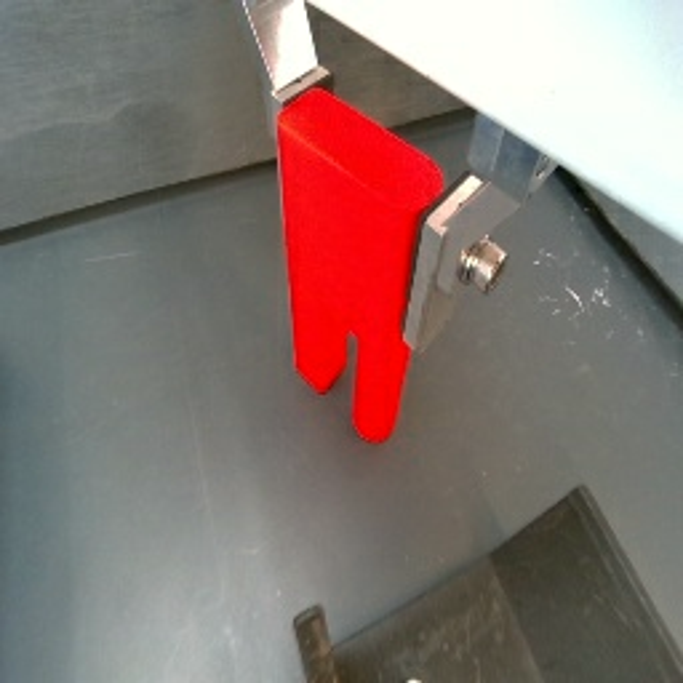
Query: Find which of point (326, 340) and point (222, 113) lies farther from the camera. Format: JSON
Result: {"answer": "point (222, 113)"}
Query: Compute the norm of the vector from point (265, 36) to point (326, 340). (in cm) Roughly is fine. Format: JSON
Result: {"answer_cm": 9}
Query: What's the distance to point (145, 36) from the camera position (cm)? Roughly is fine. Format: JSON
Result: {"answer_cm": 24}
